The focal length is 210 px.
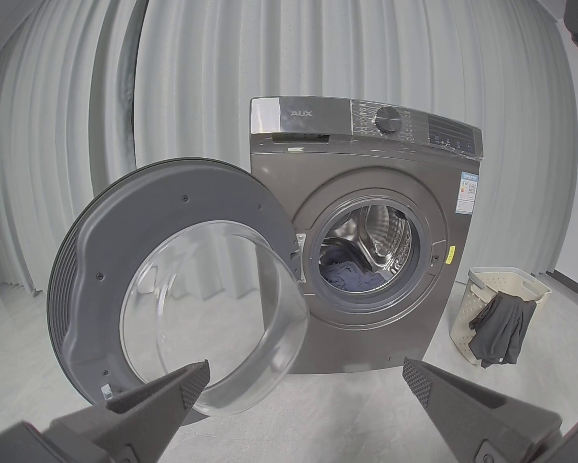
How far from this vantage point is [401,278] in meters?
0.553

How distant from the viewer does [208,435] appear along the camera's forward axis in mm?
407

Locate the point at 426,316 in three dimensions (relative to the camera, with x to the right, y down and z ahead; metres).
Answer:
(0.445, 0.267, 0.546)

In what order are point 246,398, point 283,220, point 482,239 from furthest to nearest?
point 482,239
point 283,220
point 246,398

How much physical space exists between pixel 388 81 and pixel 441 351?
4.143ft

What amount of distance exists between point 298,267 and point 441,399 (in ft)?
1.355

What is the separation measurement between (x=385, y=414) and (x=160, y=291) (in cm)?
71.4

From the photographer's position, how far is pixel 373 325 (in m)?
0.560

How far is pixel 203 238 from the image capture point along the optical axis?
0.873ft

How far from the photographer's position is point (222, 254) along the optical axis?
11.70 inches

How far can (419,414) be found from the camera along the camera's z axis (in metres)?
0.418

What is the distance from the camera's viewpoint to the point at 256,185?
328mm

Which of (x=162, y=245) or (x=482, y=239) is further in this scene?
(x=482, y=239)

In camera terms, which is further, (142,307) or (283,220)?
(283,220)

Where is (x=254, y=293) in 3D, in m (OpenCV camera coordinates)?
(-0.066, 0.115, 0.374)

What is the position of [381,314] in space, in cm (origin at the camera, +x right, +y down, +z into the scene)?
(27.9, 24.7, 55.0)

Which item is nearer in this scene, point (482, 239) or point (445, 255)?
point (445, 255)

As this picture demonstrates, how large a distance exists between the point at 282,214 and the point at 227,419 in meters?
0.638

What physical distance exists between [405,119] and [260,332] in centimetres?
56.8

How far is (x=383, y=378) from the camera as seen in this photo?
0.584 metres

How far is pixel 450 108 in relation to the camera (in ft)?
2.769

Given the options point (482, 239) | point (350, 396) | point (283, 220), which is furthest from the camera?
point (482, 239)

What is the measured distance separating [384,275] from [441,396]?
0.672m
